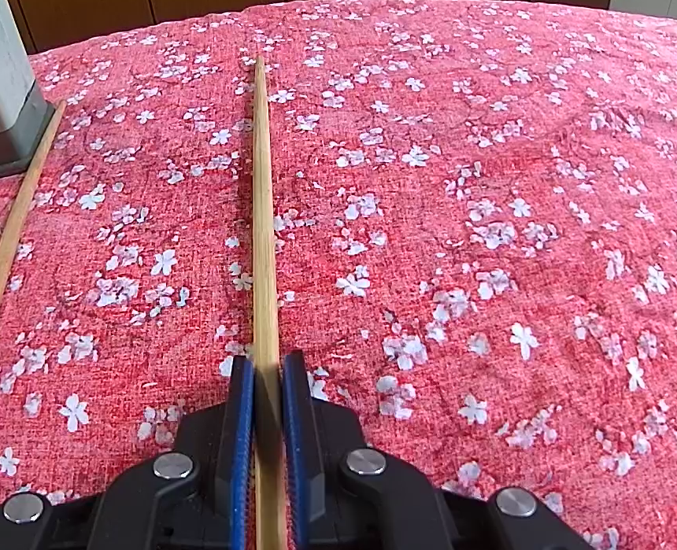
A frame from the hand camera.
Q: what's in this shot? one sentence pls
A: A black gripper with blue-lined jaws is around a thin wooden stick over a pinkish-red floral cloth, with another wooden stick and part of a pale object with a dark base at the left.
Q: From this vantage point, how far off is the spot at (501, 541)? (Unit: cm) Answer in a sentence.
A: It's about 6.4 cm away.
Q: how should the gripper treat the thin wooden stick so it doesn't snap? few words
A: Grip gently, avoid bending it
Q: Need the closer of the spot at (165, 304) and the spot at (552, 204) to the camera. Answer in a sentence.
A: The spot at (165, 304) is in front.
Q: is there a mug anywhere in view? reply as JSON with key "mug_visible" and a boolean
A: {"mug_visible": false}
